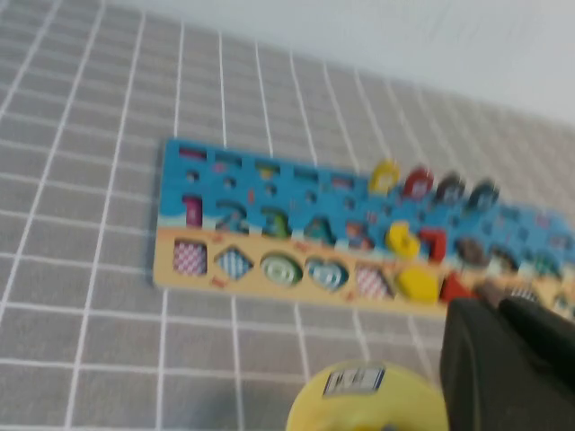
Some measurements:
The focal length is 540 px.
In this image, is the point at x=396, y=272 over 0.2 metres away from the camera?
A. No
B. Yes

B

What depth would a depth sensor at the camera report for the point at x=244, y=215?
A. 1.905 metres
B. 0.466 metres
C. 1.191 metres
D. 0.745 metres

B

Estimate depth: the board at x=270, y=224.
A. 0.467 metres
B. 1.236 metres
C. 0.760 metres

A

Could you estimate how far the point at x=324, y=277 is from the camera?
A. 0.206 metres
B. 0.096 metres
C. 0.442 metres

C

